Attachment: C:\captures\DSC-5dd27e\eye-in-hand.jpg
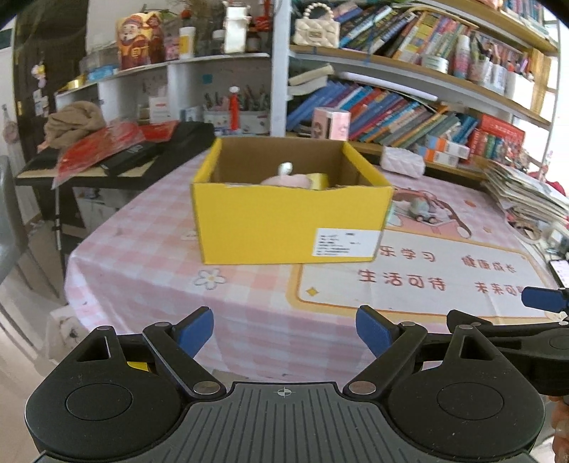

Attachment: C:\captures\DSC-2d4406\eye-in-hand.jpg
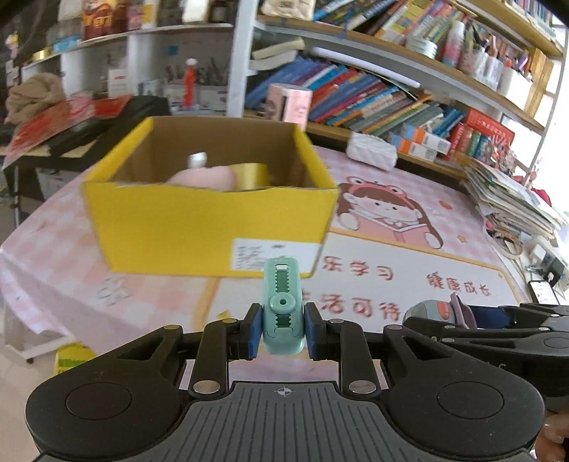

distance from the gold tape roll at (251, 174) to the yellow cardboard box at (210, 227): 0.112 m
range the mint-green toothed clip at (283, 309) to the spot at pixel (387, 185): 0.512 m
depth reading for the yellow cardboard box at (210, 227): 0.236 m
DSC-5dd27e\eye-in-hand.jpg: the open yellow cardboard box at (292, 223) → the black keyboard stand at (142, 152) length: 0.530 m
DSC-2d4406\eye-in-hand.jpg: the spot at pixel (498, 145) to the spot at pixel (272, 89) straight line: 0.703 m
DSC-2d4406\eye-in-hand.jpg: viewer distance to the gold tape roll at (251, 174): 0.319 m
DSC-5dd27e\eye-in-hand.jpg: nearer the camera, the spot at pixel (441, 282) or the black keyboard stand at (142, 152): the spot at pixel (441, 282)
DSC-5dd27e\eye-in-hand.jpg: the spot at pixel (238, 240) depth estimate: 0.321 m
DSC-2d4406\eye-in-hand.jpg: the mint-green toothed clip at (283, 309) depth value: 0.123 m
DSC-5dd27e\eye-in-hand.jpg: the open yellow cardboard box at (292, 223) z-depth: 0.314 m
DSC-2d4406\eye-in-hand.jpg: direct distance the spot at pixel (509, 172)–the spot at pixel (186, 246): 0.939 m
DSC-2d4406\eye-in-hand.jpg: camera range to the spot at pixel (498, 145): 0.583 m
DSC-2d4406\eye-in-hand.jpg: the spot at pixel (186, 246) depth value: 0.246 m
